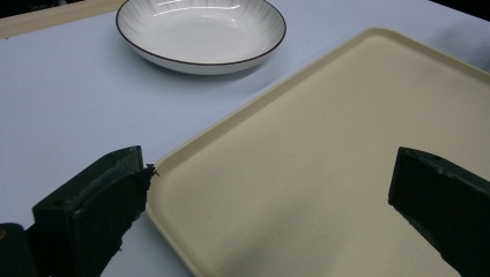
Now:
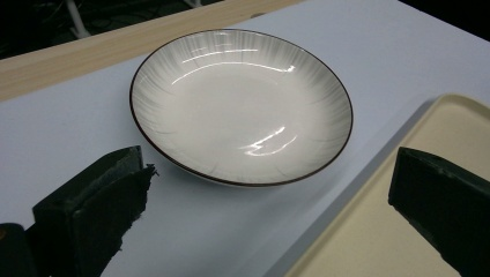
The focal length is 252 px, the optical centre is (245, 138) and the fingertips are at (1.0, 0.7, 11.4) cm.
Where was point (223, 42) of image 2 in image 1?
out of view
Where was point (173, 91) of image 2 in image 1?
[151, 26]
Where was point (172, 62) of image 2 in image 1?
[149, 4]
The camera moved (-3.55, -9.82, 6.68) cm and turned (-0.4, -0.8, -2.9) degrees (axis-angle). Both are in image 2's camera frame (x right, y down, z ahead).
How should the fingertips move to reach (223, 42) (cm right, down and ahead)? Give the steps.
In image 1: out of view, so can't triangulate
Depth by eye ~ 25.8 cm
Right of the camera ~ -2.2 cm
Down from the camera ~ -10.0 cm
From the fingertips = (right, down, depth) - fingertips = (-2.2, -10.0, 25.8) - (1.0, 0.7, 11.4) = (-3.2, -10.7, 14.4) cm
Would the fingertips close on that exact spot? no
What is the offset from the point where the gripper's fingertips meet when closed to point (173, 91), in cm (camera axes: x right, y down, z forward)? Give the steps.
In image 1: (151, 26)
Lens distortion: small
Corrected for the turn = (151, 26) rotated by (0.4, 0.8, 2.9) degrees = (161, 20)
Parallax in y = 20 - 91 = -71 px
Pixels from centre = 20 - 138 = -118 px
Depth = (focal length * move down - pixels from centre * move ahead) / parallax = (252 * (-9.82) - (-118) * 6.68) / (-71) = (-2474.64 - (-788.24)) / (-71) = -1686.4 / (-71) = 23.8 cm
Right of the camera = (x - centre x) * depth / focal length = (173 - 245) * 23.8 / 252 = -6.8 cm
Down from the camera = (y - centre y) * depth / focal length = (91 - 138) * 23.8 / 252 = -4.4 cm
From the fingertips = (right, down, depth) - fingertips = (-6.8, -4.4, 23.8) - (1.0, 0.7, 11.4) = (-7.8, -5.1, 12.4) cm
Would the fingertips close on that exact spot? no
